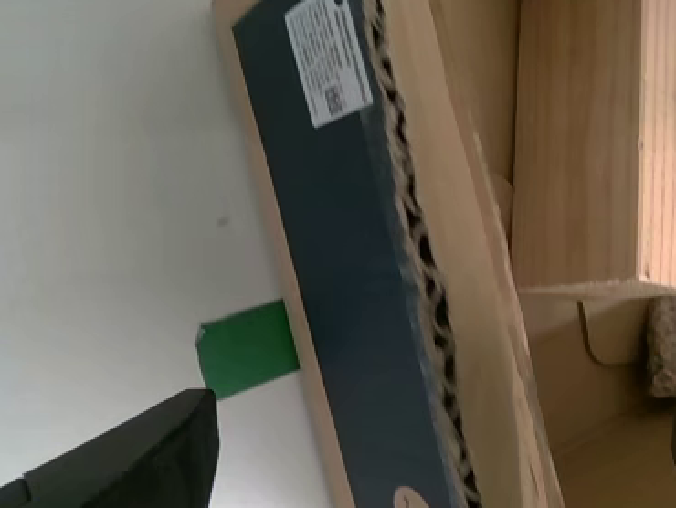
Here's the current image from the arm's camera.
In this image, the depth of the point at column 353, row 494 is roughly 23.0 centimeters.
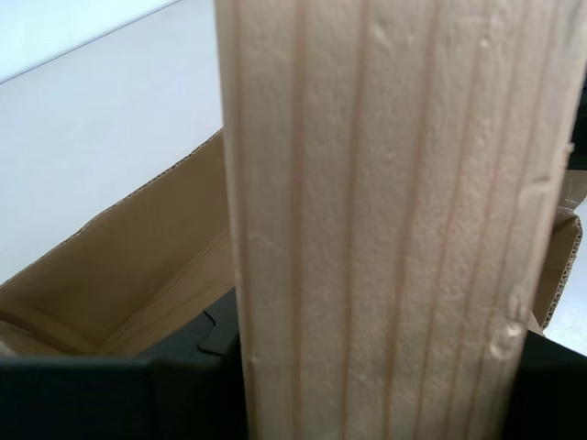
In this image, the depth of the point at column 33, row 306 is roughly 17.3 centimeters.
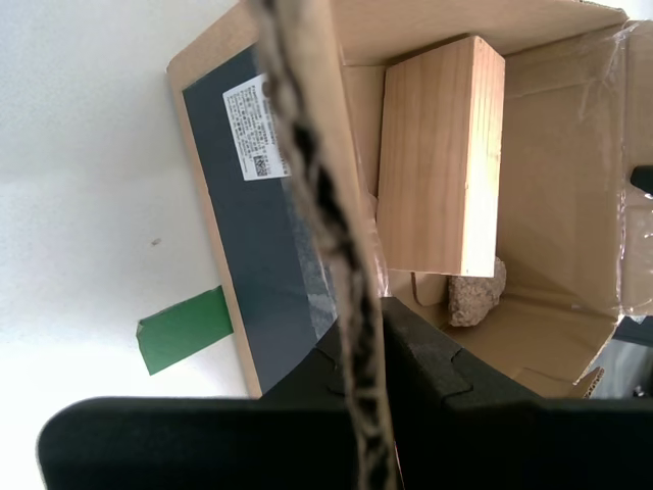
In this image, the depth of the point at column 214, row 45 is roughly 13.4 centimeters.
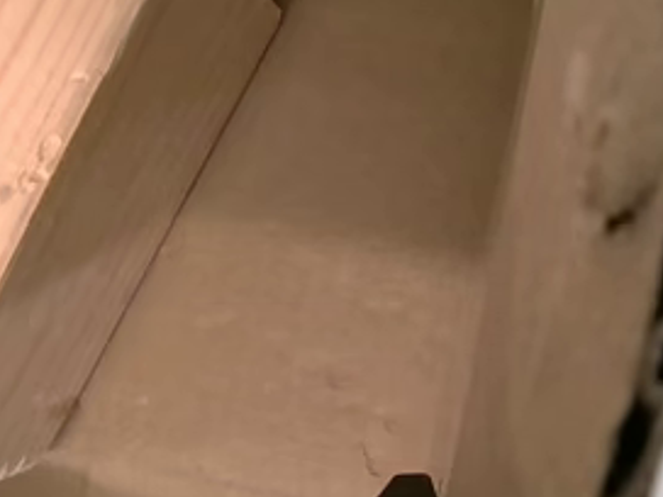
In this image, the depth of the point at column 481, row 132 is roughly 20.4 centimeters.
